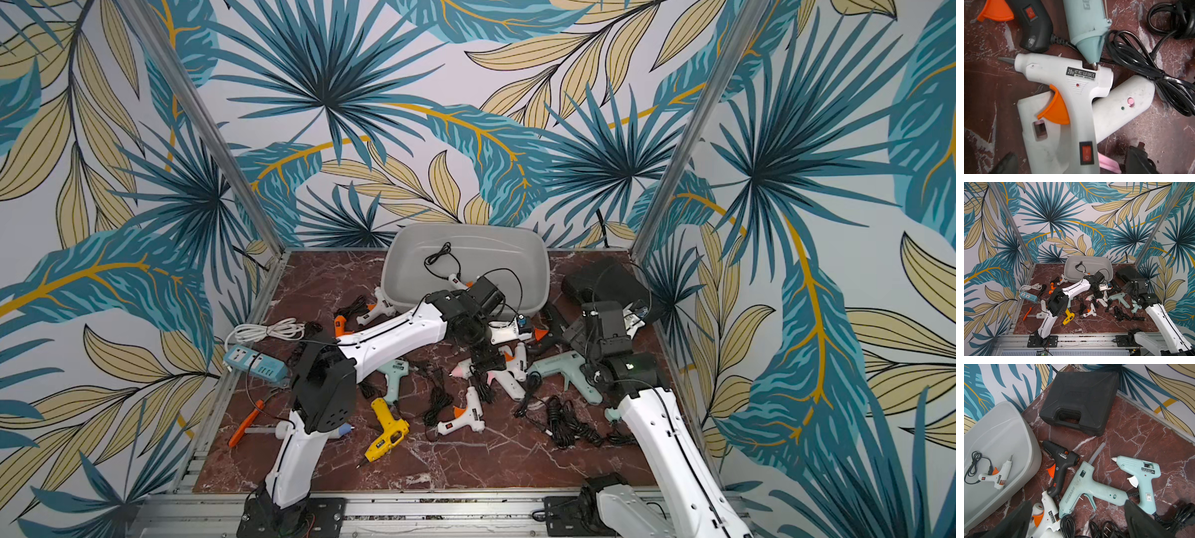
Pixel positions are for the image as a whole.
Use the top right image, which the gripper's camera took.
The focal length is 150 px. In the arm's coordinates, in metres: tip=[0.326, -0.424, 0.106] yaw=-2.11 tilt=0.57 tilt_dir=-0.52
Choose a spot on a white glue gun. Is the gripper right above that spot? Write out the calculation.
White glue gun: pixel (1067, 78)
Going straight down, the gripper lands at: (1072, 141)
Gap right in the picture ≈ -0.005 m
Gap up in the picture ≈ 0.049 m
Picture right, in the arm's axes = (cos(yaw), sin(yaw)) = (cos(-2.11), sin(-2.11)) = (-0.513, -0.858)
Picture up, in the arm's axes = (-sin(yaw), cos(yaw)) = (0.858, -0.513)
Move = gap right × picture right + gap up × picture up = -0.005 × (-0.513, -0.858) + 0.049 × (0.858, -0.513) = (0.045, -0.021) m
Target = tip + move = (0.326, -0.424) + (0.045, -0.021) = (0.371, -0.445) m
Distance to move = √(0.045² + (-0.021)²) = 0.050 m
Lined up (within 0.02 m)? 0.050 ≥ 0.02, so no
